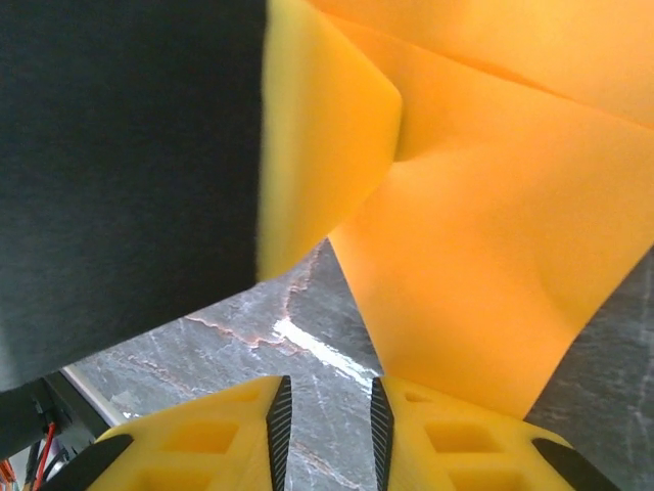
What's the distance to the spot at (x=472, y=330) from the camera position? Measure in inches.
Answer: 3.1 inches.
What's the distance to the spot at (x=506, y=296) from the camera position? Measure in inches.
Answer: 2.9 inches.
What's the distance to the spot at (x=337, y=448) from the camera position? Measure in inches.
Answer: 4.7 inches.
